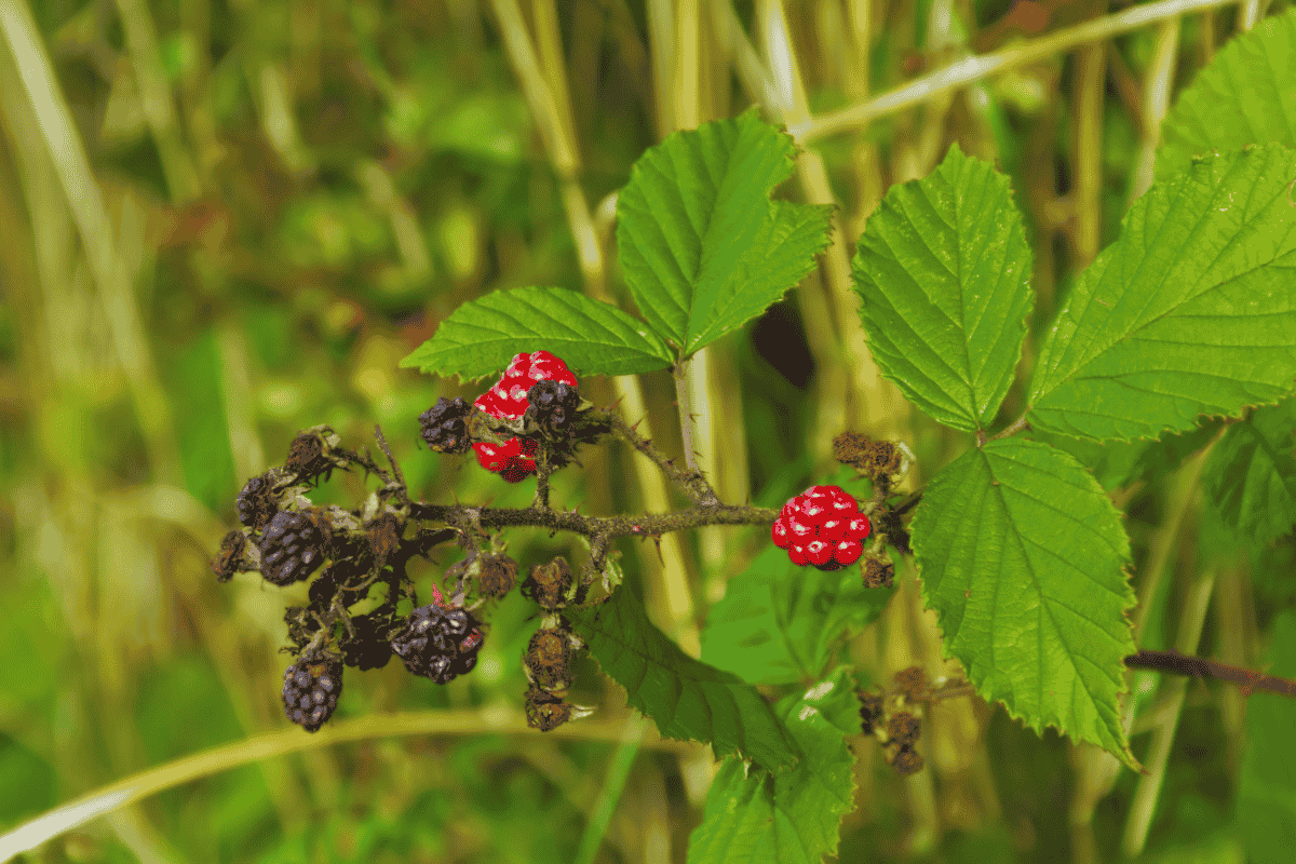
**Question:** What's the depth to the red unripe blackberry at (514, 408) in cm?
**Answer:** 17.7

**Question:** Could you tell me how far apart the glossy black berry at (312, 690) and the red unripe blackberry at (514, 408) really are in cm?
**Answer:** 5.3

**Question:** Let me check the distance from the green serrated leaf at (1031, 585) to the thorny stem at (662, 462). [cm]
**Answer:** 5.9

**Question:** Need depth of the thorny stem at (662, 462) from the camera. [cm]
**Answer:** 17.7

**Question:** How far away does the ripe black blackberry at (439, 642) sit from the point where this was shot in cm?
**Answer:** 15.9

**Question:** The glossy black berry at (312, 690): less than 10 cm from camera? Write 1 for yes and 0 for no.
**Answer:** 0

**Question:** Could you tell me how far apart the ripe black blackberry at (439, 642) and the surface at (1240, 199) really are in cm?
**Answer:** 13.9

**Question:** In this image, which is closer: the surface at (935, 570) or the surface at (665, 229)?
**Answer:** surface at (935, 570)

